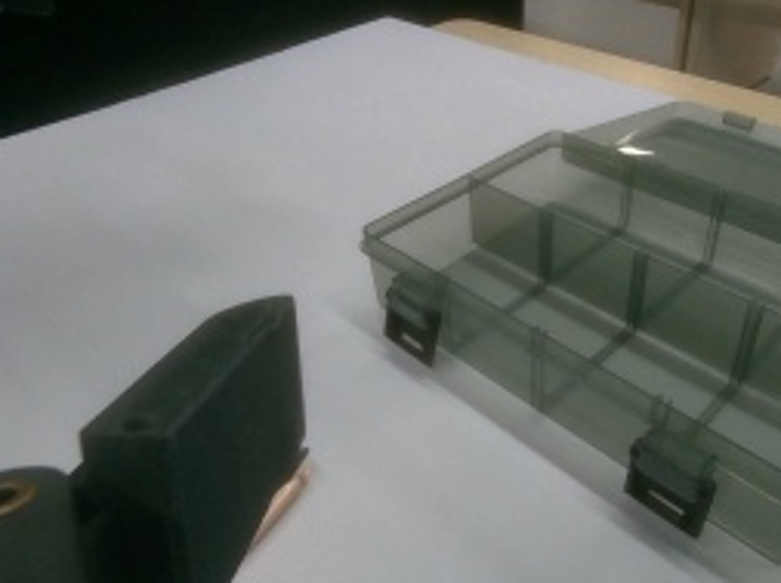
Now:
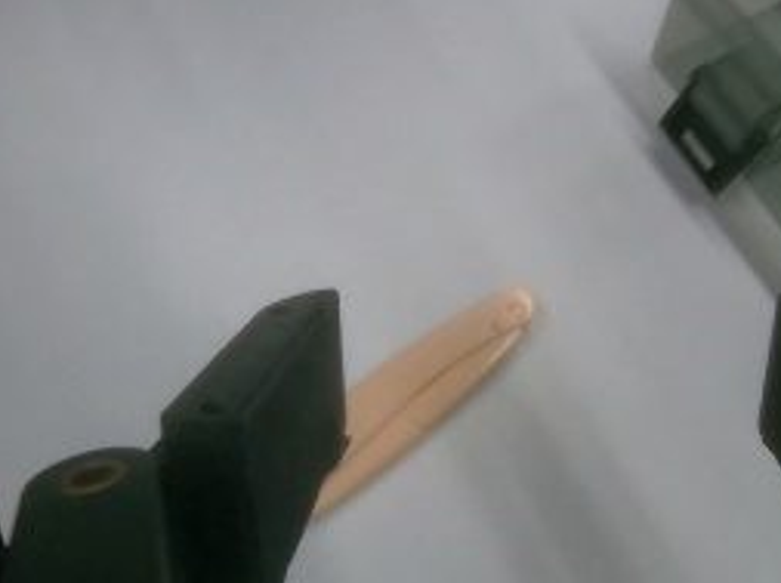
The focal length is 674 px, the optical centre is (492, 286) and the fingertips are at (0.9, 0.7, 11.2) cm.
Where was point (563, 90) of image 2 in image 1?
[323, 336]
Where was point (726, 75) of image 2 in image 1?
[402, 286]
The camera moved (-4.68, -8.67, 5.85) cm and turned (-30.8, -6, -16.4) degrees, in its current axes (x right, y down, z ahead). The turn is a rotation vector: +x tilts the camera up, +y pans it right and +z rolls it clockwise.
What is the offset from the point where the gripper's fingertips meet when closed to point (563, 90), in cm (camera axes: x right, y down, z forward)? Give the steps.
Same point in image 1: (323, 336)
Lens distortion: small
With the camera's turn undone = (323, 336) rotated by (30.8, 6, 16.4) degrees = (429, -91)
Disparity in y = -91 − 90 = -181 px
Pixels from centre = -91 − 286 = -377 px
Depth = (focal length × move down − pixels from centre × move ahead) / disparity = (674 × (-8.67) − (-377) × 5.85) / (-181) = (-5843.58 − (-2205.45)) / (-181) = -3638.13 / (-181) = 20.1 cm
Right of the camera = (x − centre x) × depth / focal length = (563 − 492) × 20.1 / 674 = 2.1 cm
Down from the camera = (y − centre y) × depth / focal length = (90 − 286) × 20.1 / 674 = -5.8 cm
Offset = (right, down, depth) − fingertips = (2.1, -5.8, 20.1) − (0.9, 0.7, 11.2) = (1.2, -6.5, 8.9) cm
Between the fingers? no
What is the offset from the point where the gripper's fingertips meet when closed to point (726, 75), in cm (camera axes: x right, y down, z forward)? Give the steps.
Same point in image 1: (402, 286)
Lens distortion: small
With the camera's turn undone = (402, 286) rotated by (30.8, 6, 16.4) degrees = (527, -130)
Disparity in y = -130 − 75 = -205 px
Pixels from centre = -130 − 286 = -416 px
Depth = (focal length × move down − pixels from centre × move ahead) / disparity = (674 × (-8.67) − (-416) × 5.85) / (-205) = (-5843.58 − (-2433.6)) / (-205) = -3409.98 / (-205) = 16.6 cm
Right of the camera = (x − centre x) × depth / focal length = (726 − 492) × 16.6 / 674 = 5.8 cm
Down from the camera = (y − centre y) × depth / focal length = (75 − 286) × 16.6 / 674 = -5.2 cm
Offset = (right, down, depth) − fingertips = (5.8, -5.2, 16.6) − (0.9, 0.7, 11.2) = (4.9, -5.9, 5.4) cm
Between the fingers? no
